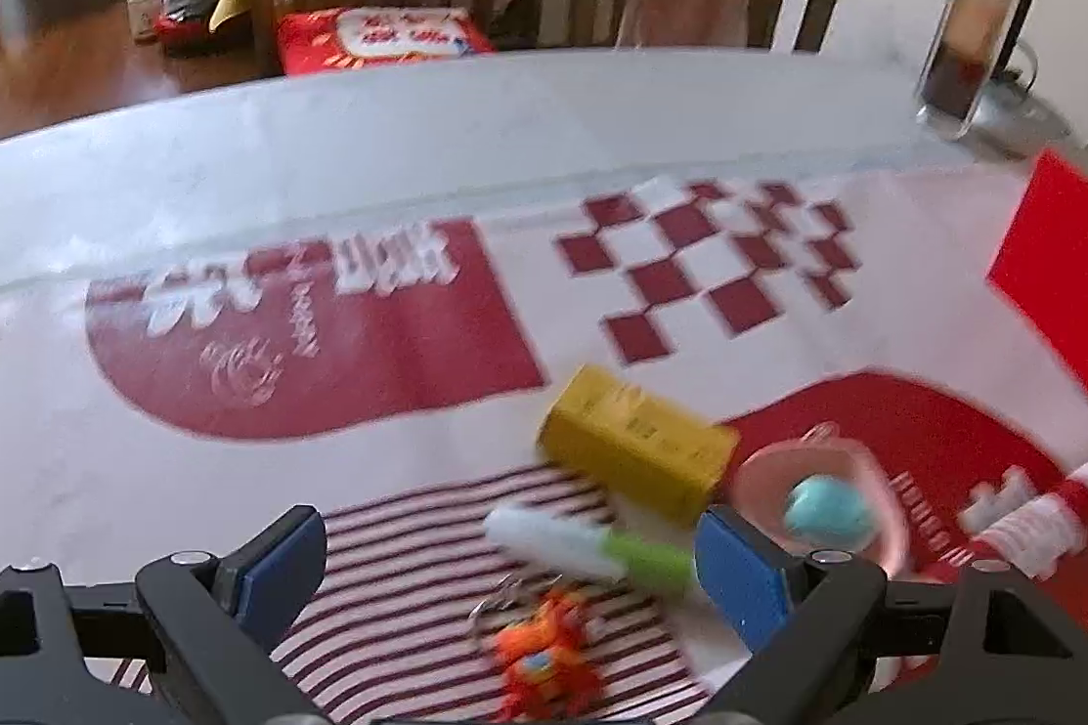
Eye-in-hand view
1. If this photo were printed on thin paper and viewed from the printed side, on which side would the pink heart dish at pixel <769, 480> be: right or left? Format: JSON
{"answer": "right"}
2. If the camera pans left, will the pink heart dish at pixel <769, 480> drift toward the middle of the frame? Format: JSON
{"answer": "no"}
